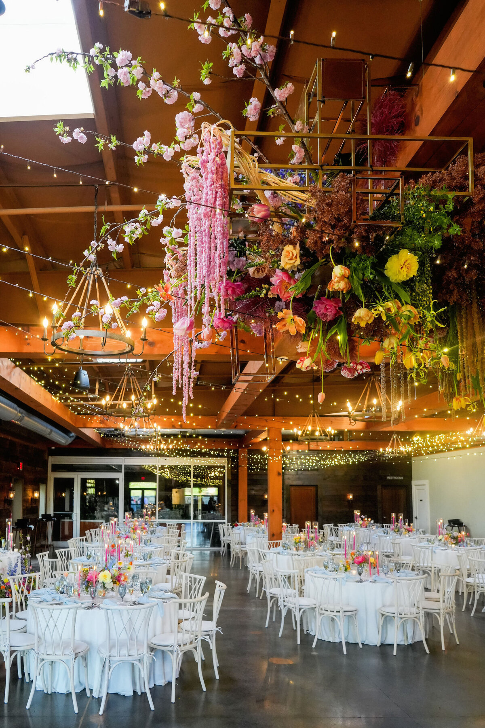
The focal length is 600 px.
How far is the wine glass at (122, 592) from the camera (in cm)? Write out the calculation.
Endpoints: (122, 581), (122, 602)
True span ≈ 20.4 cm
Apparent span = 602 − 581 = 21 px
Distance = focal length × true span ÷ apparent span = 600 × 20.4 ÷ 21 = 582.9 cm
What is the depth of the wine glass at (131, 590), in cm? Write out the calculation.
Endpoints: (131, 575), (129, 604)
True span ≈ 31.0 cm
Apparent span = √((131 − 129)² + (604 − 575)²) = 29 px
Distance = focal length × true span ÷ apparent span = 600 × 31.0 ÷ 29 = 641.4 cm
